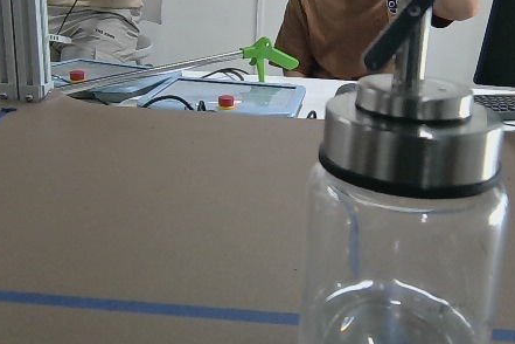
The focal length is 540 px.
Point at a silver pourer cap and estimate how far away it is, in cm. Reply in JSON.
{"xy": [410, 136], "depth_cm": 13.6}
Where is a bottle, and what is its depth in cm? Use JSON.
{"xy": [408, 212], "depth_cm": 13.8}
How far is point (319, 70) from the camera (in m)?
1.73
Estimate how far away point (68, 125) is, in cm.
62.3
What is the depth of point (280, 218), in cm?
44.0
